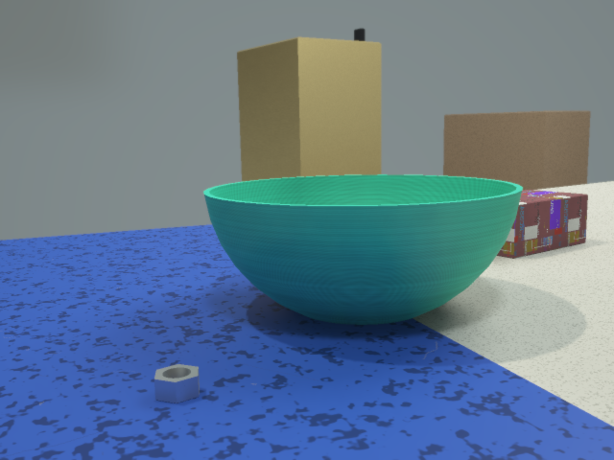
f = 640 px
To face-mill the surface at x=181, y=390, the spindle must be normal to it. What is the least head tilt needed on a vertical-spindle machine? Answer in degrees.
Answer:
90
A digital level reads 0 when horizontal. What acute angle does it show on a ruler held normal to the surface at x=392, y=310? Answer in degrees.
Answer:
50
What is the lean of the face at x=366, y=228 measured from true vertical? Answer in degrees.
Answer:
10
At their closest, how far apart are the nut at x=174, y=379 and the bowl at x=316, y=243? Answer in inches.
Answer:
2.5
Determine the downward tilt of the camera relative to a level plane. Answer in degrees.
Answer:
9
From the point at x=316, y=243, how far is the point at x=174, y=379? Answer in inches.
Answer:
3.3
